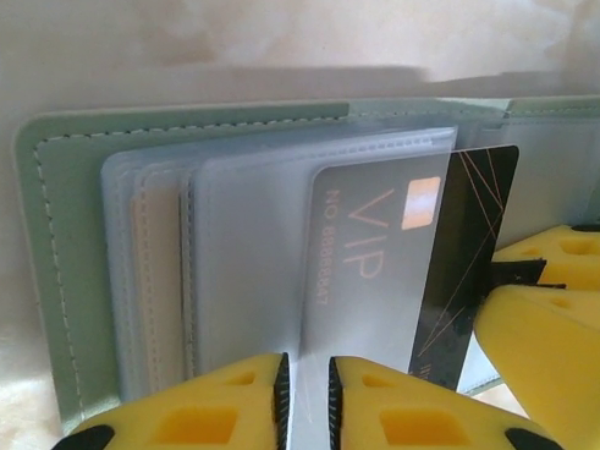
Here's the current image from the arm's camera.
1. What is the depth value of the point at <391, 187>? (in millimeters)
Approximately 92 mm.
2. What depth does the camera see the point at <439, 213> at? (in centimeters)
That's 10.1 cm.
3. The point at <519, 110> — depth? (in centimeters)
Approximately 12.0 cm.
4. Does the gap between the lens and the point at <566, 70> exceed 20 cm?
No.
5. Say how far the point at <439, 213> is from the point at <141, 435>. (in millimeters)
My estimate is 69 mm.
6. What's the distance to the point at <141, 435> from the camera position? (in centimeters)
The point at <141, 435> sits about 6.3 cm away.
